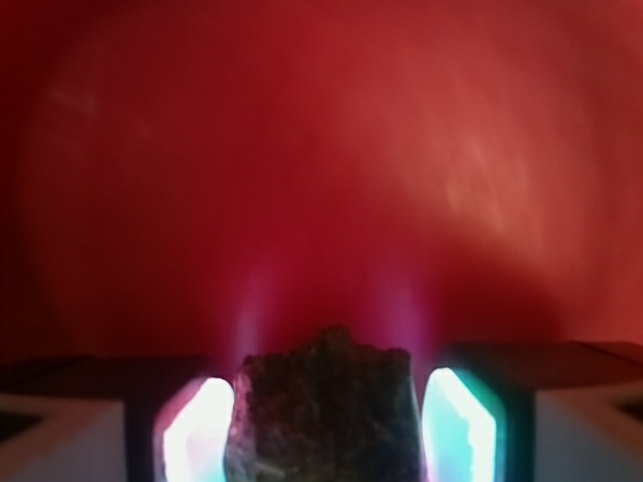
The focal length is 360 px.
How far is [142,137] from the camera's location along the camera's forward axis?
61 mm

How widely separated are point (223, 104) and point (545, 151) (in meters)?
0.06

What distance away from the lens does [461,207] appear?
2.62 inches

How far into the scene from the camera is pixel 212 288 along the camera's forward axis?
68 millimetres

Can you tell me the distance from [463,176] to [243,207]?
41 mm

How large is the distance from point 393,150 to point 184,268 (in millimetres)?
45

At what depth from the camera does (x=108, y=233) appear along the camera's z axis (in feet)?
0.21

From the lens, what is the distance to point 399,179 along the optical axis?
0.213 ft

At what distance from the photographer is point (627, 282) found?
0.235ft

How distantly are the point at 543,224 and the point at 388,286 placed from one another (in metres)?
0.03

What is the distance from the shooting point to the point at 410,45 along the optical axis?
0.196 ft

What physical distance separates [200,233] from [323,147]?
0.091 feet

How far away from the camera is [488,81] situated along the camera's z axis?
62mm

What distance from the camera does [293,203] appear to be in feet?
0.21

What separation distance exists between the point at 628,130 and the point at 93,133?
0.10m

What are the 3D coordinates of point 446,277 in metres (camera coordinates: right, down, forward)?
(0.024, 0.007, 0.069)

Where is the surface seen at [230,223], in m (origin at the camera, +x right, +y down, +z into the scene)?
(-0.017, -0.003, 0.066)

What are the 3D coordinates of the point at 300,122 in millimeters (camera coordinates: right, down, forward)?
(-4, -21, 62)
